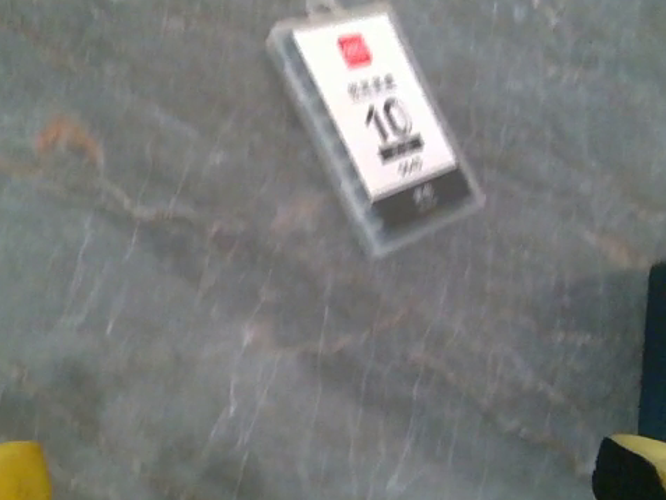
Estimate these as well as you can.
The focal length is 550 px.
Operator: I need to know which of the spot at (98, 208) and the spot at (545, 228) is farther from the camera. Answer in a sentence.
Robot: Between the spot at (98, 208) and the spot at (545, 228), the greater distance from the camera belongs to the spot at (545, 228).
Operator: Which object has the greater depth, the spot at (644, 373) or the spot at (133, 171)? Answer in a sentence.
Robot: Of the spot at (644, 373) and the spot at (133, 171), the one with the larger depth is the spot at (644, 373).
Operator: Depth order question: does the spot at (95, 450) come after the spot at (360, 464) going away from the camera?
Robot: No
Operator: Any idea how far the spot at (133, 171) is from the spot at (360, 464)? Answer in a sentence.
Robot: The real-world distance between the spot at (133, 171) and the spot at (360, 464) is approximately 0.117 m.
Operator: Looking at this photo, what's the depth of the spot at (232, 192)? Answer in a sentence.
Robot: The estimated depth of the spot at (232, 192) from the camera is 0.180 m.
